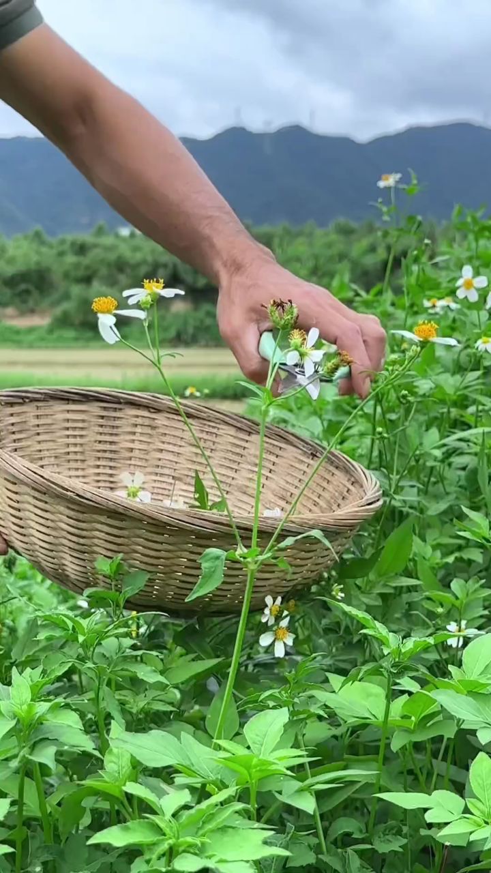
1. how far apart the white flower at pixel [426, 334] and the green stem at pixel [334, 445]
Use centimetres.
12.4 cm
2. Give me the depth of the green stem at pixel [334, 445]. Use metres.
0.799 m
